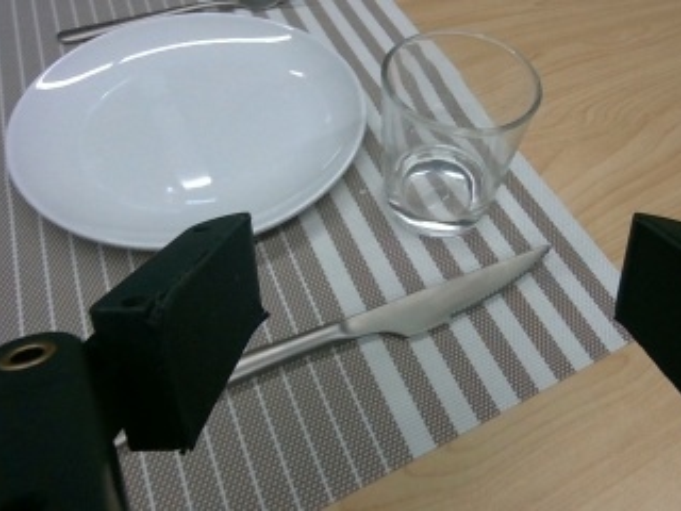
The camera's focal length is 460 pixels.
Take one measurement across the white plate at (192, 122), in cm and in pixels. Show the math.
Actual size ≈ 19.8 cm
Edges: (7, 158), (361, 100)
Size in the image = √((361 - 7)² + (158 - 100)²) = 359 px
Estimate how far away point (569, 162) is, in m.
0.309
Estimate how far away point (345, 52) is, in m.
0.351
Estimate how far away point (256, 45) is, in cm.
33.1
